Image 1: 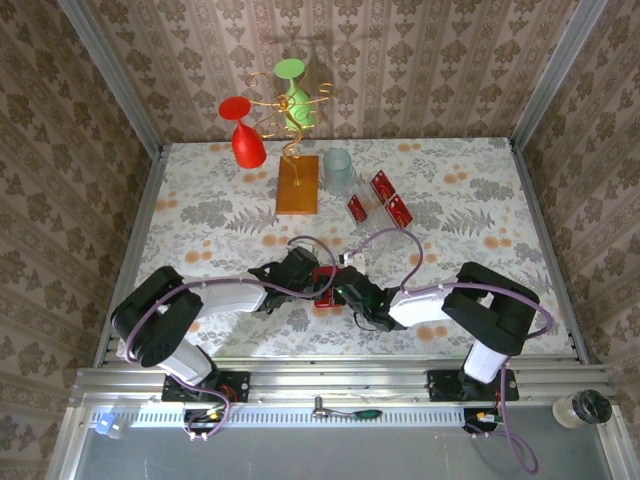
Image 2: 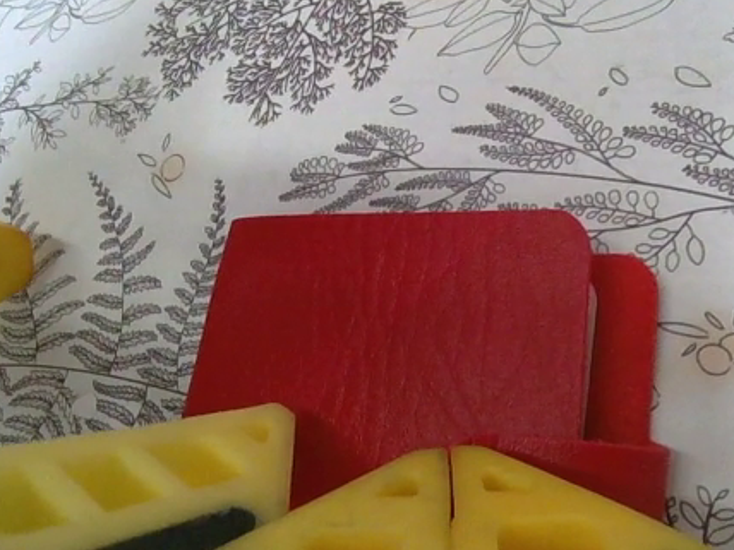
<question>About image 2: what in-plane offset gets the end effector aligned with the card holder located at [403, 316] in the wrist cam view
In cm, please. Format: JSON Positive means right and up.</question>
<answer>{"right_cm": -0.7, "up_cm": 1.7}</answer>
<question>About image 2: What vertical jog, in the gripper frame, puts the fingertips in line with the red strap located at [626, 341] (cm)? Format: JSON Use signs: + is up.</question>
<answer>{"up_cm": 1.8}</answer>
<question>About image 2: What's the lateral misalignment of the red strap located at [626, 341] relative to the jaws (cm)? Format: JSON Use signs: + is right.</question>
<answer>{"right_cm": 2.5}</answer>
